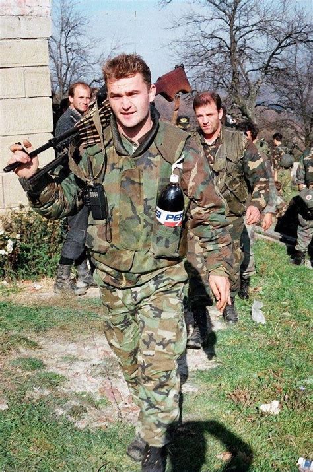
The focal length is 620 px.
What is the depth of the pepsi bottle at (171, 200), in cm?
311.9
